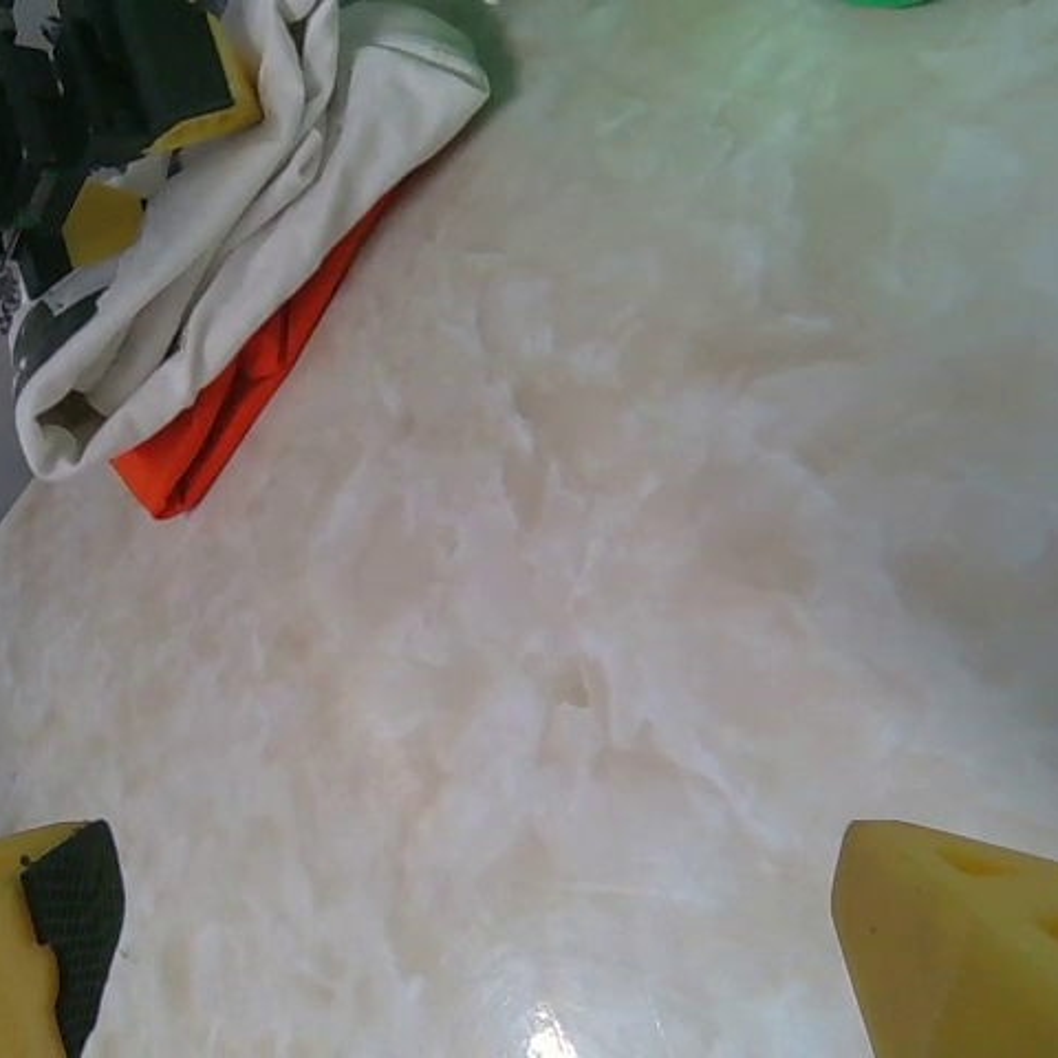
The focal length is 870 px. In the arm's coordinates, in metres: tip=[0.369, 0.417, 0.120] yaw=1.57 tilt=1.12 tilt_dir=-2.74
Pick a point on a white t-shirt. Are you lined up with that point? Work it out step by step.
White t-shirt: pixel (276, 199)
Going straight down, the gripper lands at: (814, 936)
Offset right in the image ≈ -0.126 m
Offset up in the image ≈ 0.251 m
Image right, in the arm's axes = (cos(yaw), sin(yaw)) = (cos(1.57), sin(1.57)) = (0.001, 1.000)
Image up, in the arm's axes = (-sin(yaw), cos(yaw)) = (-1.000, 0.001)
Move = offset right * image right + offset up * image up = -0.126 * (0.001, 1.000) + 0.251 * (-1.000, 0.001) = (-0.251, -0.126) m
Goal = tip + move = (0.369, 0.417) + (-0.251, -0.126) = (0.118, 0.291) m
Distance to move = sqrt((-0.251)^2 + (-0.126)^2) = 0.281 m
Lined up (within 0.02 m)? 0.281 >= 0.02, so no
